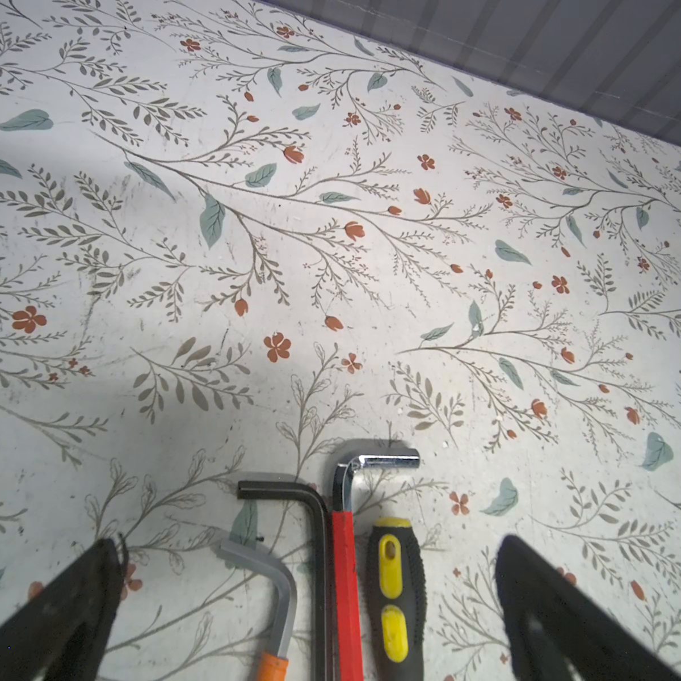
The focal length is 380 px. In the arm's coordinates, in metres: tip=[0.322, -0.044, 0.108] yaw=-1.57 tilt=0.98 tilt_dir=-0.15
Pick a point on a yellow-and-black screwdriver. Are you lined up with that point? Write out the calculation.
Yellow-and-black screwdriver: at (395, 587)
Going straight down, the gripper lands at: (260, 562)
Error right in the image ~ 0.058 m
Error up in the image ~ -0.009 m
Image right, in the arm's axes = (cos(yaw), sin(yaw)) = (cos(-1.57), sin(-1.57)) = (0.001, -1.000)
Image up, in the arm's axes = (-sin(yaw), cos(yaw)) = (1.000, 0.001)
Move = error right * image right + error up * image up = 0.058 * (0.001, -1.000) + (-0.009) * (1.000, 0.001) = (-0.009, -0.058) m
New position = tip + move = (0.322, -0.044) + (-0.009, -0.058) = (0.313, -0.102) m
Distance to move = sqrt((-0.009)**2 + (-0.058)**2) = 0.059 m
Lined up (within 0.02 m)? 0.059 >= 0.02, so no
